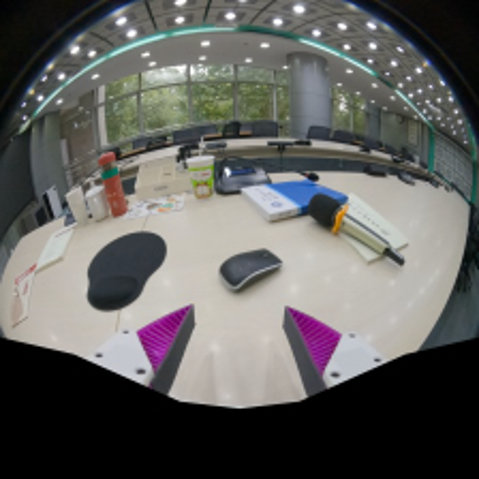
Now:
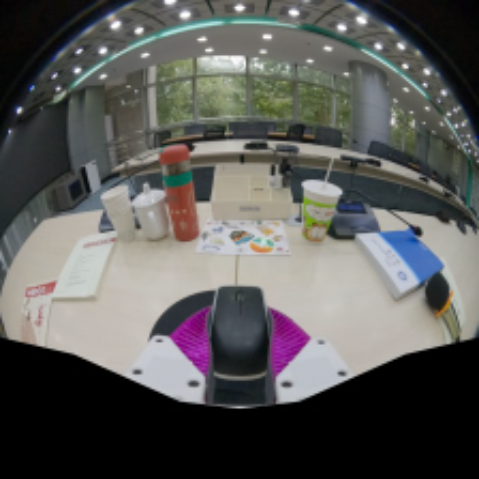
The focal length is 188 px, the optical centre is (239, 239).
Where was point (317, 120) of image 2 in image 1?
[261, 117]
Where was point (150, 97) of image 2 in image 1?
[100, 116]
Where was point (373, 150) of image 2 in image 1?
[311, 135]
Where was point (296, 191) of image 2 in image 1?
hidden
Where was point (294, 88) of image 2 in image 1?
[233, 89]
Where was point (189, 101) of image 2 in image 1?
[136, 115]
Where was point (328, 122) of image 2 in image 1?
[270, 117]
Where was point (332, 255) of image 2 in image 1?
[216, 204]
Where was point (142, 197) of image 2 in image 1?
[90, 192]
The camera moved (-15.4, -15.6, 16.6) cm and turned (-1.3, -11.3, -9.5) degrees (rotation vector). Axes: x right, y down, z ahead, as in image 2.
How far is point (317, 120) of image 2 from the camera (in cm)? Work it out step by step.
Same point in image 1: (261, 117)
Lens distortion: too large to triangulate
Depth by eye ≈ 409.2 cm
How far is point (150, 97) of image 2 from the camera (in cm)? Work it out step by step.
Same point in image 1: (100, 116)
Lens distortion: too large to triangulate
Depth by eye ≈ 350.5 cm
